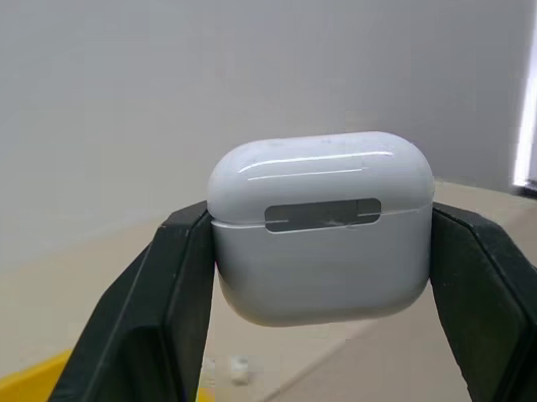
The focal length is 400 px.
width across the white case - 4.6 cm
the white case camera distance - 8.4 cm
